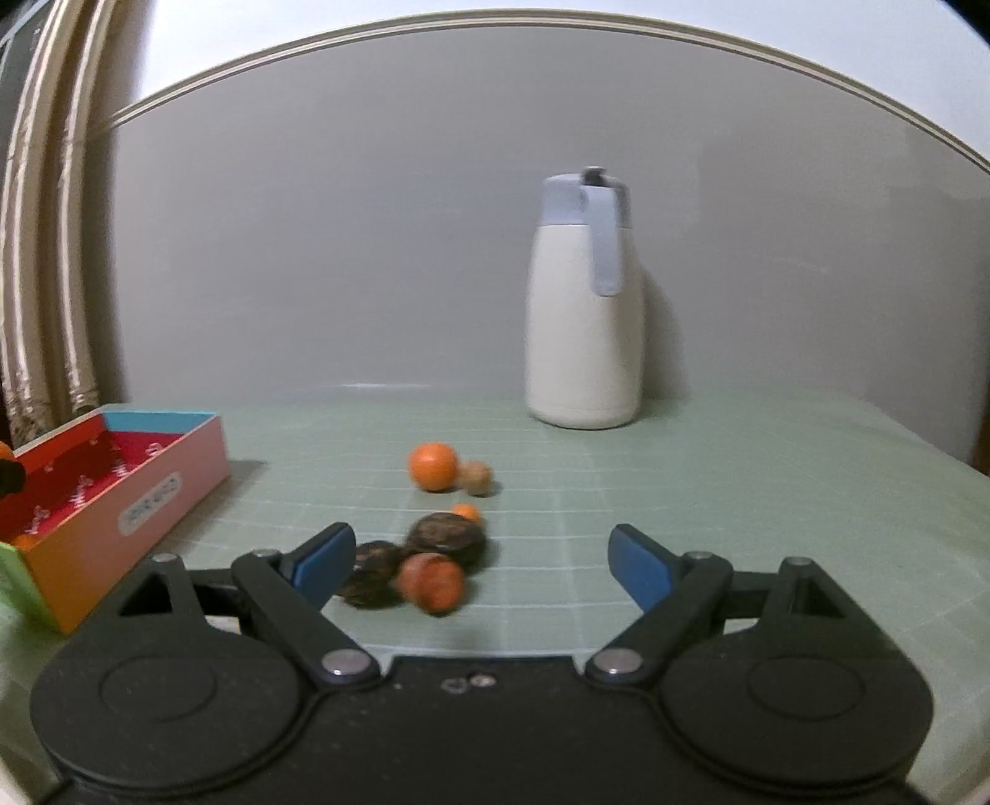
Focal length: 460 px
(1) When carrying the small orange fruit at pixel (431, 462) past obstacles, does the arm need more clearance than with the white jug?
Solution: no
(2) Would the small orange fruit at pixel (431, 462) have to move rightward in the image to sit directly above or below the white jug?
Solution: yes
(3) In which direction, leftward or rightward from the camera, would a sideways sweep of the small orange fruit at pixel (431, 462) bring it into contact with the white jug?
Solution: rightward
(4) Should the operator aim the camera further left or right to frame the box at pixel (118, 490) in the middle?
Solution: left
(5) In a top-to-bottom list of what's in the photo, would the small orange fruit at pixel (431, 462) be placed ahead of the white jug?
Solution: no
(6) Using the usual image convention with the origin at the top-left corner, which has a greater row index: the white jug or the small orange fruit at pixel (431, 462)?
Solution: the small orange fruit
